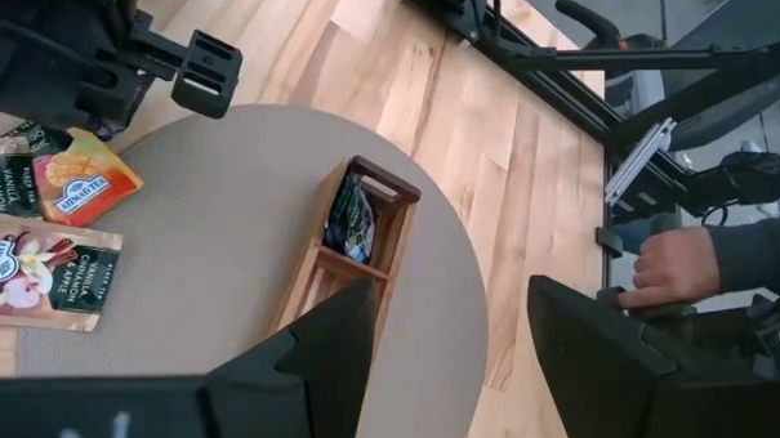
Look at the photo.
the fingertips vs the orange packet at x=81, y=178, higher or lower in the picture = lower
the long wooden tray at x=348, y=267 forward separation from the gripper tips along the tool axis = 22cm
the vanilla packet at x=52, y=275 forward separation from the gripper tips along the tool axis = 14cm
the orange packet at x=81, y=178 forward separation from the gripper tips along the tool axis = 19cm
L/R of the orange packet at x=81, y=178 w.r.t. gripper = left
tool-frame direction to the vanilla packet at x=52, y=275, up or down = down
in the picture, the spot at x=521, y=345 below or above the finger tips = below
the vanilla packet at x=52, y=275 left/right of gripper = left
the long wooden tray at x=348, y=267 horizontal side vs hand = left
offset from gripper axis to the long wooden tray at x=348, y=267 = 7cm to the left and 10cm down
